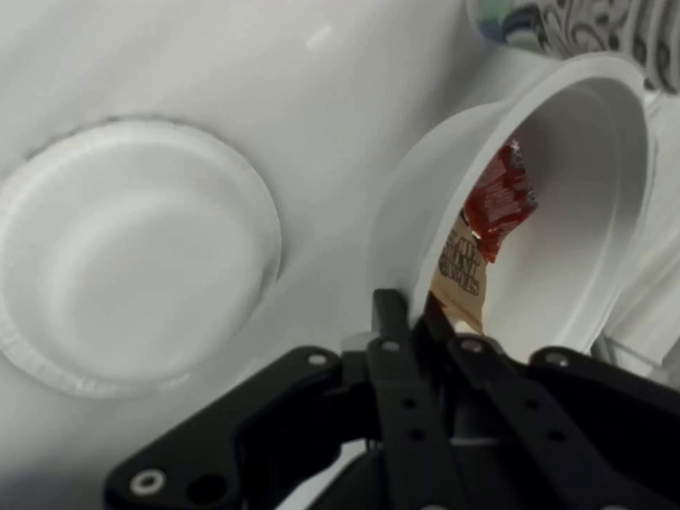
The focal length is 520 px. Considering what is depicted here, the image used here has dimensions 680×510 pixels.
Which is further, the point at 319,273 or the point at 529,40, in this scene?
the point at 319,273

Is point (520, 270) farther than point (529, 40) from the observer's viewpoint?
No

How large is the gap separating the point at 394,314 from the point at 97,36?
6.78 inches

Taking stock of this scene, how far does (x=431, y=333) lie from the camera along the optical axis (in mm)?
141

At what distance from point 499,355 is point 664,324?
0.728 metres

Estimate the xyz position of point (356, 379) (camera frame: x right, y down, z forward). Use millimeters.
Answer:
(4, 29, 123)

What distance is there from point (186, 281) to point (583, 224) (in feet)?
0.637

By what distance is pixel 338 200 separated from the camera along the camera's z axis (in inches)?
12.86

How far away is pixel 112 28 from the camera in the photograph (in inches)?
8.47

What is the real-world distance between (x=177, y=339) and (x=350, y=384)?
189 millimetres

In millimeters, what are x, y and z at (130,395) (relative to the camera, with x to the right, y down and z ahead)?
(-121, 82, 295)

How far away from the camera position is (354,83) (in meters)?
0.297

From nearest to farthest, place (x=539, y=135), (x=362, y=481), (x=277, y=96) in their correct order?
(x=362, y=481) → (x=539, y=135) → (x=277, y=96)

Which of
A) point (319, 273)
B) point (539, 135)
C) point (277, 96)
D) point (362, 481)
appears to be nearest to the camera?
point (362, 481)

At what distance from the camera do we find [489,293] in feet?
0.828

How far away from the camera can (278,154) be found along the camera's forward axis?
0.287 m

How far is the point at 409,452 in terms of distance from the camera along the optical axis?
0.276 ft

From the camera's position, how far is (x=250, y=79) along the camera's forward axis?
259 mm

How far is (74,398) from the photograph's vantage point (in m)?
0.279

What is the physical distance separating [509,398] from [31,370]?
23.5 centimetres

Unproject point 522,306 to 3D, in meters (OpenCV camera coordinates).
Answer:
(0.085, 0.024, 0.248)

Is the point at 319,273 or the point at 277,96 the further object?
the point at 319,273

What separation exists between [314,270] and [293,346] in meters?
0.059
